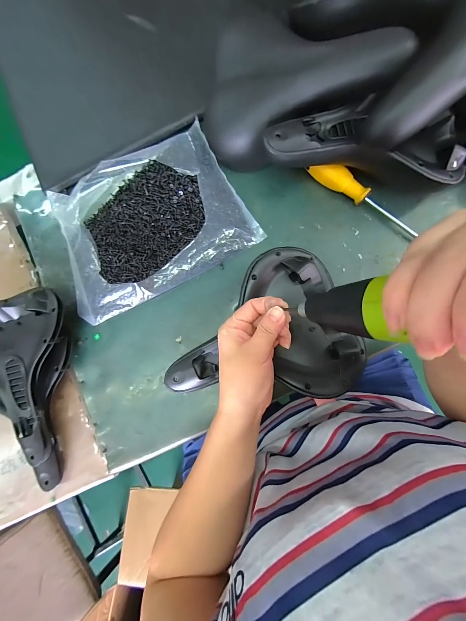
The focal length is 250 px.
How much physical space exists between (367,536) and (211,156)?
18.50 inches

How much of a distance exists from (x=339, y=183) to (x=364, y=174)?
0.110 feet

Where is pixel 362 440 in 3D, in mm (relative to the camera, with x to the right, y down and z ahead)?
(118, 119, 225)

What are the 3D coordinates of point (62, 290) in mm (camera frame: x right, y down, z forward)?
(-285, -33, 414)

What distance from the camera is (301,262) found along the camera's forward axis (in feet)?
1.036

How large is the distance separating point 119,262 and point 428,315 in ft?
1.293

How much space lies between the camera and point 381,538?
0.150 m

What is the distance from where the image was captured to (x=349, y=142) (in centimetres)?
30.7

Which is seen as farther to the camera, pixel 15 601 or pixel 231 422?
pixel 15 601

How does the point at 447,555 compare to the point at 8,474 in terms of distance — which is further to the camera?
the point at 8,474

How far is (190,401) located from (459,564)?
300 mm

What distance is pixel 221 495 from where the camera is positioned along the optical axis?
240mm

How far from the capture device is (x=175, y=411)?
367 millimetres

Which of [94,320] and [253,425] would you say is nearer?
[253,425]

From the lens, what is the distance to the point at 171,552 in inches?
9.71

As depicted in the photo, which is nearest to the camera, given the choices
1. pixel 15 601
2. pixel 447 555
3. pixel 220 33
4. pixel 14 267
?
pixel 447 555

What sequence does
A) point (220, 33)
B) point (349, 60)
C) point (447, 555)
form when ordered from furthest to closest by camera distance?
point (220, 33) → point (349, 60) → point (447, 555)

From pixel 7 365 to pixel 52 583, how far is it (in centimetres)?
55.2

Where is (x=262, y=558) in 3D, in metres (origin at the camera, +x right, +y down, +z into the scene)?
(0.020, 0.168, 0.167)

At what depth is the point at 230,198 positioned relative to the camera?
0.386 metres

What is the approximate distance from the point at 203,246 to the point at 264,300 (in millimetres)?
170

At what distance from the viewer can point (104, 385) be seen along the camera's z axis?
1.268 feet

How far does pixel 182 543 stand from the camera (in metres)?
0.243
